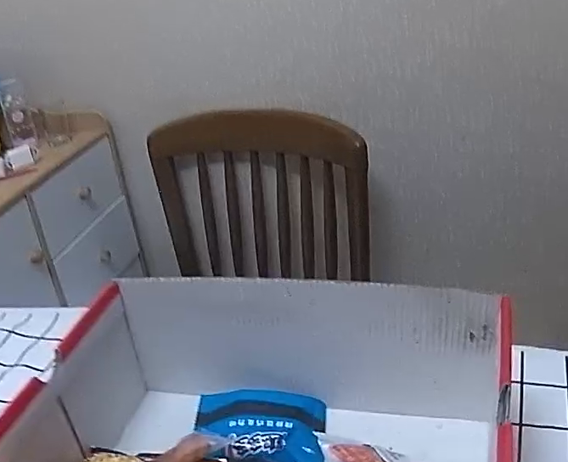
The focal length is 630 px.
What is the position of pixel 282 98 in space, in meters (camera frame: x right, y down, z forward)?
(-0.001, -0.241, 1.136)

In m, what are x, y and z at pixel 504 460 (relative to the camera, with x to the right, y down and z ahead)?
(0.102, 0.099, 0.259)

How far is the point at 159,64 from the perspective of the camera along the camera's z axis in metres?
1.155

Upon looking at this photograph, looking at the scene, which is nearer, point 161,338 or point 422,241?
point 161,338

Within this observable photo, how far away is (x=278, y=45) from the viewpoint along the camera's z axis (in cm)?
109.2

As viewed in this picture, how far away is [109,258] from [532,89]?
0.844m

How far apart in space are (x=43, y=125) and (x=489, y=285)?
3.018ft

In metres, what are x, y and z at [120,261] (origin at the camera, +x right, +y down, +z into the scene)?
(-0.328, 0.058, 1.250)

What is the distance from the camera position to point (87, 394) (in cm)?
40.5

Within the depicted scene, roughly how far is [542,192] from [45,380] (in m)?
0.968

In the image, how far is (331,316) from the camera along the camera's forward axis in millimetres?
417

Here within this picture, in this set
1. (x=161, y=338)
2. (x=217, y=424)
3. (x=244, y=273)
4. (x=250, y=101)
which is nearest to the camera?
(x=217, y=424)

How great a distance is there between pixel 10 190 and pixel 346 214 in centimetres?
57.0

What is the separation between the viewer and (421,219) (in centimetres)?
117.4

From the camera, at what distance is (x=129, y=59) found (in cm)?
116.3

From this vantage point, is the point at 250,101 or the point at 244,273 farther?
the point at 244,273

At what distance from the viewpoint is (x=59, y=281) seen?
1.044 m

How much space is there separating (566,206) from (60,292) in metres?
0.922

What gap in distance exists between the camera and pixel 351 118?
1123 mm

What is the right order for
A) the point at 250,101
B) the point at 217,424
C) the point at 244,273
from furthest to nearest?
the point at 244,273 → the point at 250,101 → the point at 217,424

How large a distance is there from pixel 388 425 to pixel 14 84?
1014 millimetres

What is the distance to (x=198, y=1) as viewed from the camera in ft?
3.558

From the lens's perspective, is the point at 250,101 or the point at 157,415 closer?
the point at 157,415
